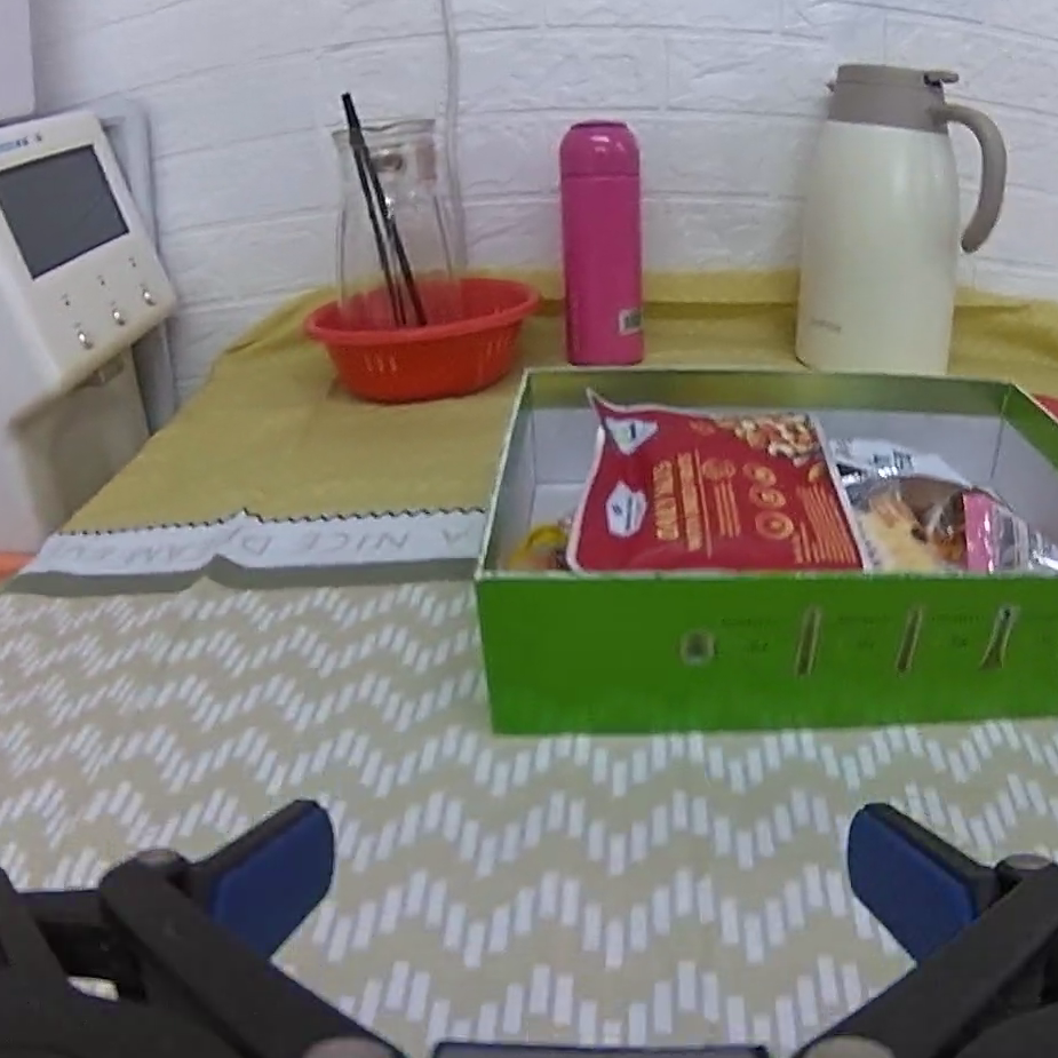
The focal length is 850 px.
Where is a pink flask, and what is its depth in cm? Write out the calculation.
Pixel: (603, 246)
Endpoints: (560, 244), (642, 242)
Size in pixels = √((642 - 560)² + (244 - 242)²) = 82 px
Physical size ≈ 6.3 cm
Distance from the camera = focal length × physical size / size in pixels = 850 × 6.3 / 82 = 65.3 cm
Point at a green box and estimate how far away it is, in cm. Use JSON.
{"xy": [829, 658], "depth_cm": 28.7}
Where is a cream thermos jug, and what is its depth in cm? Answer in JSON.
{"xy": [887, 223], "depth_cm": 57.2}
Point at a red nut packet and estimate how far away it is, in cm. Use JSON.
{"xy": [709, 503], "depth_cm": 33.8}
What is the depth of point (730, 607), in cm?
27.4
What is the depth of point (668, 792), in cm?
28.4
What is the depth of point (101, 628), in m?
0.369
